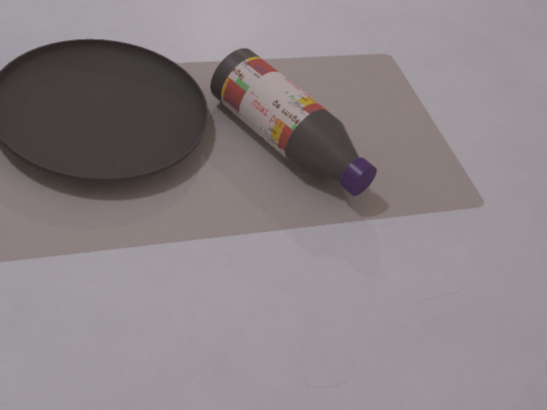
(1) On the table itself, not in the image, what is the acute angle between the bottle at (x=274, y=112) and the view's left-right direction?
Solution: 47 degrees
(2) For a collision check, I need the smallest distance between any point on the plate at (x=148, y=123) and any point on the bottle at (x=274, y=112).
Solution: 8 mm
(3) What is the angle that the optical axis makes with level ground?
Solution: 44 degrees
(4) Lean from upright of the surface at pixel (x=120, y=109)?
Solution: 90 degrees
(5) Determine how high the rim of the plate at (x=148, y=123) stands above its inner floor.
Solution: 18 mm
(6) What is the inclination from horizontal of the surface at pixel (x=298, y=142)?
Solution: 65 degrees
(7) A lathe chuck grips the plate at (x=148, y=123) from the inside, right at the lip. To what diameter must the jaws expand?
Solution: 180 mm
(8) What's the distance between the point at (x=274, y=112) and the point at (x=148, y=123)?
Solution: 113 mm
